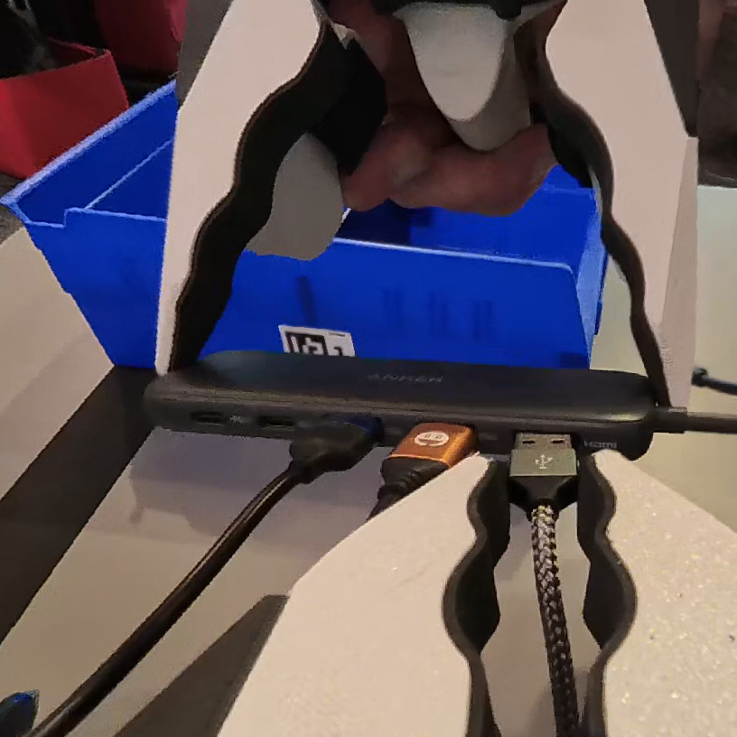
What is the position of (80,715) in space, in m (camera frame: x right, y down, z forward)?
(-0.069, 0.086, 0.184)

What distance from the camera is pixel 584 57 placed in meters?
0.177

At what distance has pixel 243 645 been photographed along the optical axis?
0.086 m

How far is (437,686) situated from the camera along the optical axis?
0.075 metres

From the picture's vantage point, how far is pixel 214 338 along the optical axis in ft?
1.462

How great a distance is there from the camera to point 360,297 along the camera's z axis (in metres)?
0.393

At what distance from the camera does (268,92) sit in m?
0.200

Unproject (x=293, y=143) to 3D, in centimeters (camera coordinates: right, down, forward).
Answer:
(-1.6, -5.4, 21.2)

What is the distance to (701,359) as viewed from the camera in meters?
0.448

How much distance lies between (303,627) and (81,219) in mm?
360

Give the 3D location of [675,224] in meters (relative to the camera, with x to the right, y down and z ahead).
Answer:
(0.070, -0.032, 0.164)

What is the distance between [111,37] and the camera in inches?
134.57

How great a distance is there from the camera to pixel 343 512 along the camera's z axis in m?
0.372
